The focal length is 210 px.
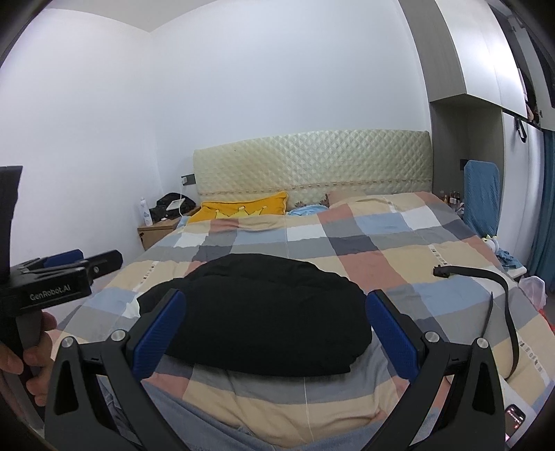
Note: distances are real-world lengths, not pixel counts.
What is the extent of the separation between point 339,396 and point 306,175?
129.1cm

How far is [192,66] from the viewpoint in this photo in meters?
1.302

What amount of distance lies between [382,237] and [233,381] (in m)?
0.819

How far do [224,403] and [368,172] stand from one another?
1.410 m

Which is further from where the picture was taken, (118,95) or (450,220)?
(118,95)

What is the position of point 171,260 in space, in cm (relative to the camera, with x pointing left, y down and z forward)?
(49.8, 15.3, 93.7)

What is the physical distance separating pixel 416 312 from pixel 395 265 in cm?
24.7

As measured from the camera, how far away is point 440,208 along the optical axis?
0.929 meters

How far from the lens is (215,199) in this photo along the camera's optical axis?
5.156 ft

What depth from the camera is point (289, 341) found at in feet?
1.112

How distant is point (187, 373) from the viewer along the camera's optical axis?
1.222 feet

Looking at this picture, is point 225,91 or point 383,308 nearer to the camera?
point 383,308

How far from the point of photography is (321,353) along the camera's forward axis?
32.2cm

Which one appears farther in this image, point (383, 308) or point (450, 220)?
point (450, 220)

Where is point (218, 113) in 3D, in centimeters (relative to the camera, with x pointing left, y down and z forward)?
(44.3, -88.7, 144.0)

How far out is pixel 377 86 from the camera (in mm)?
1143

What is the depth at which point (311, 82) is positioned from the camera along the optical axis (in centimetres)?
123.5

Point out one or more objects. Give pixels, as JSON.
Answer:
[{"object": "black belt", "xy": [507, 303]}]
